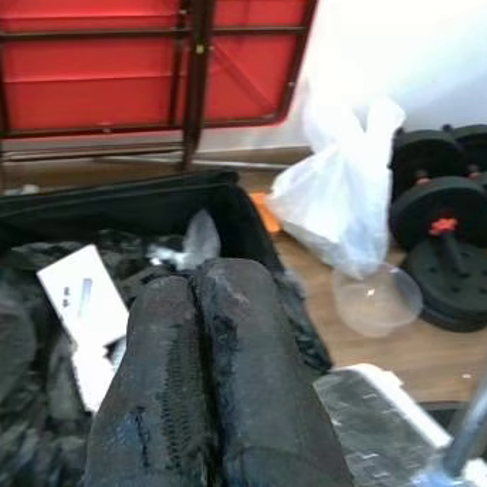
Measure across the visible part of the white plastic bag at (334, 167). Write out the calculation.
True size ≈ 33.5 cm
Edge pixels: (323, 260), (342, 102)
Size in the image = sqrt((342 - 323)^2 + (260 - 102)^2) = 159 px
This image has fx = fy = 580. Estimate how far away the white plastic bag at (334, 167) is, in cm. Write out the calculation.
Distance from the camera = focal length * true size / size in the image = 580 * 33.5 / 159 = 122.2 cm
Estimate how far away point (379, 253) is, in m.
1.184
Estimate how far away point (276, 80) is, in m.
1.200
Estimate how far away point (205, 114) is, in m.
1.220
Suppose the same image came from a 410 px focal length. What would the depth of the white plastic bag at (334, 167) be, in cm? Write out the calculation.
Distance from the camera = focal length * true size / size in the image = 410 * 33.5 / 159 = 86.4 cm
